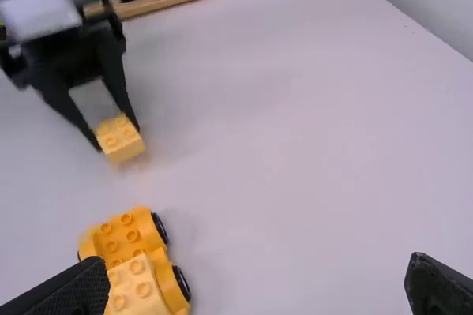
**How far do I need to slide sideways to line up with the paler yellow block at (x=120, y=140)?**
11.6 cm left

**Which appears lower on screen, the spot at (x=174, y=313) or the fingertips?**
the spot at (x=174, y=313)

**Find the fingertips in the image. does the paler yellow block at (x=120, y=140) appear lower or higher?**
higher

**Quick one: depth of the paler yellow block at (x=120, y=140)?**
26.5 cm

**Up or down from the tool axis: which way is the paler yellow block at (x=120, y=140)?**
down

